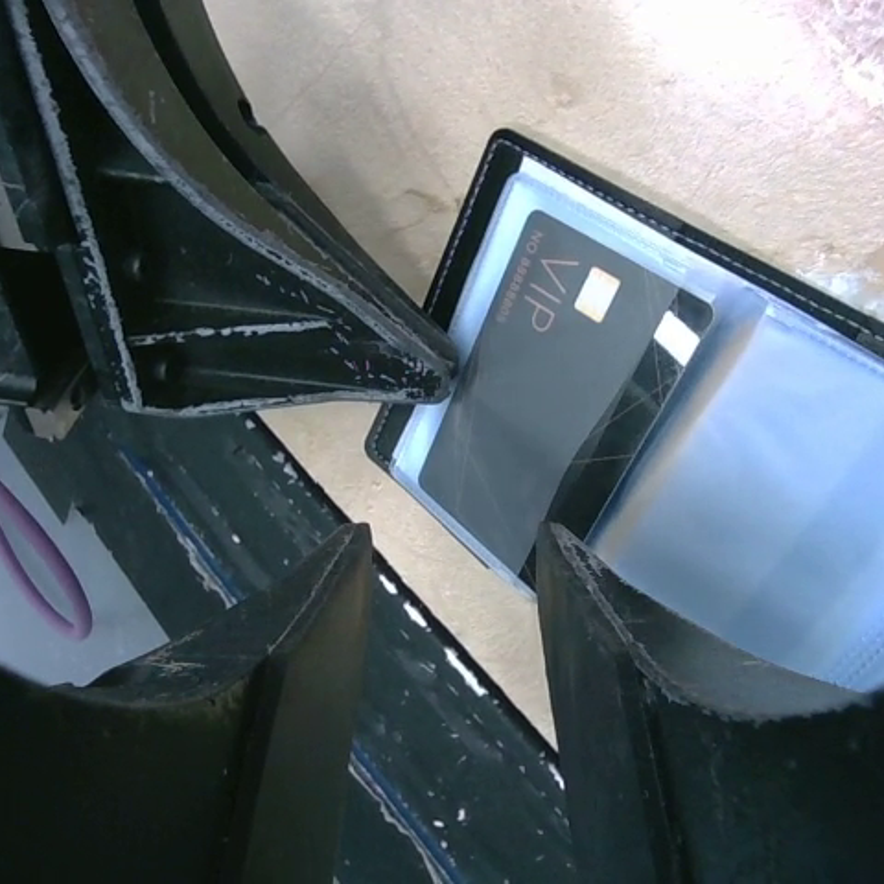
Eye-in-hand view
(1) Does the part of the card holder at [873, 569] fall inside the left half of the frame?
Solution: No
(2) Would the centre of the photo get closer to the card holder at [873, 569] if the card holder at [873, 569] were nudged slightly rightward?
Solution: No
